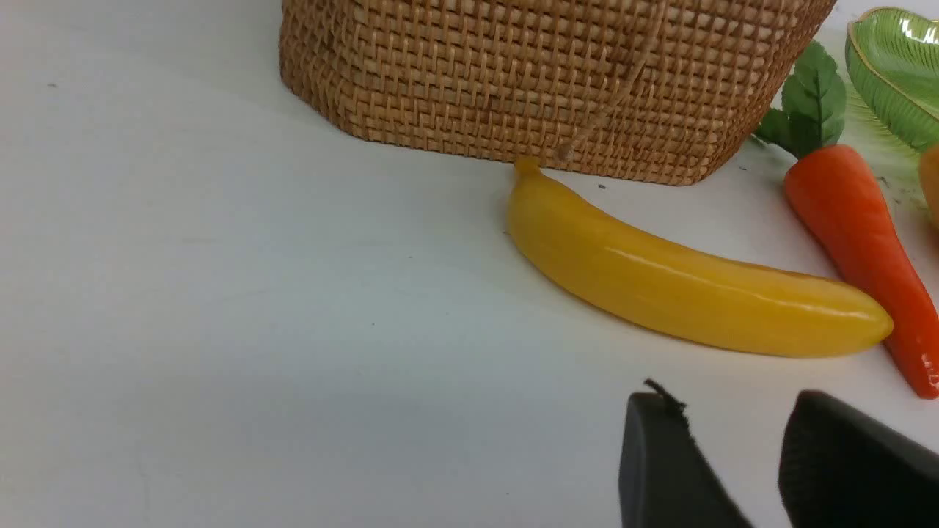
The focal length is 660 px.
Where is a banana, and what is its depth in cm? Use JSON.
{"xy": [689, 287], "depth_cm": 26.3}
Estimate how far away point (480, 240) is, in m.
0.304
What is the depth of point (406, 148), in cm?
33.6
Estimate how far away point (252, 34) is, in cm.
37.5
